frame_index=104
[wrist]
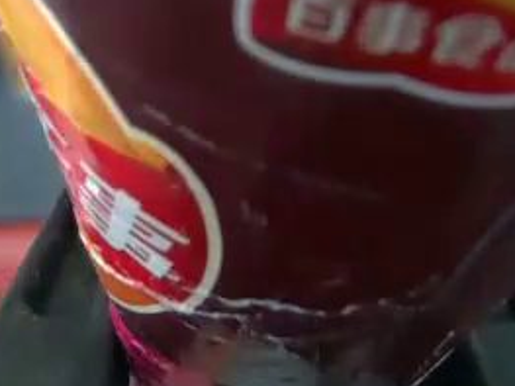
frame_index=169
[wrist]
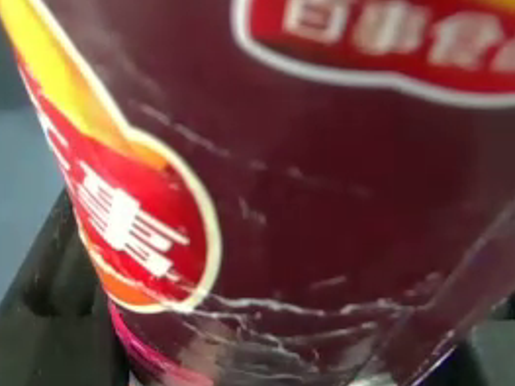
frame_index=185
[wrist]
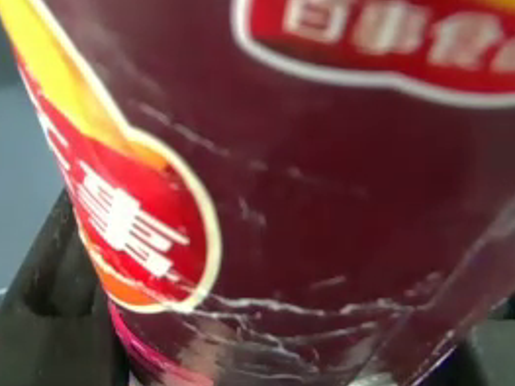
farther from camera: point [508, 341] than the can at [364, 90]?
yes

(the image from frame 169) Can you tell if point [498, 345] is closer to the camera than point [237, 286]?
no

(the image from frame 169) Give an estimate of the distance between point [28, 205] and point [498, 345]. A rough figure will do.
12 inches

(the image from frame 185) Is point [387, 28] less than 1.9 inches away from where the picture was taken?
yes

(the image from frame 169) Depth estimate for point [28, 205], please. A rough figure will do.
13 inches

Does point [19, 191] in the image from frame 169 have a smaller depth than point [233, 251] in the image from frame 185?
no

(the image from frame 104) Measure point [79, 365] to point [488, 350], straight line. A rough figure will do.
2 inches

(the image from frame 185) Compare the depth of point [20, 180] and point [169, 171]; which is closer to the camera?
point [169, 171]

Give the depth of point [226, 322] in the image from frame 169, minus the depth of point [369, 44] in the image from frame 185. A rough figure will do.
1 inch

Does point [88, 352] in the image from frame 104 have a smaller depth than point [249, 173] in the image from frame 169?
no

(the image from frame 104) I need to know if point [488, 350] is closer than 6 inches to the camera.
yes

